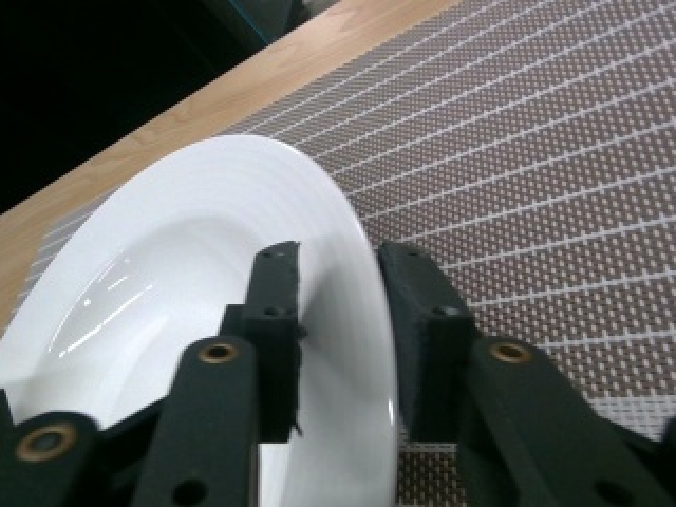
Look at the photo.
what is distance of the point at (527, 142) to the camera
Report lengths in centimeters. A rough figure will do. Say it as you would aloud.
Fourteen centimetres.

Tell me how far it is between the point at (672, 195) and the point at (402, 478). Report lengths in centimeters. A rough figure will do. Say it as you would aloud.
Nine centimetres.

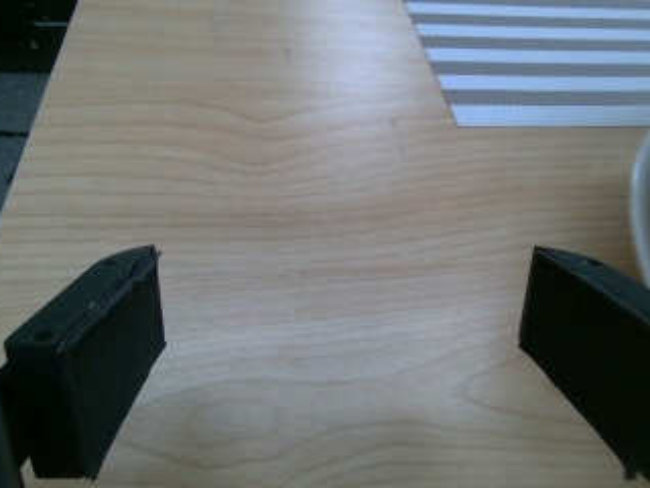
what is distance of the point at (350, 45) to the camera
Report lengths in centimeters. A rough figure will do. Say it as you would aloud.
Twenty-two centimetres.

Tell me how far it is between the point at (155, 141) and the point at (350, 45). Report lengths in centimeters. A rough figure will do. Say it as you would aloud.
Eleven centimetres.

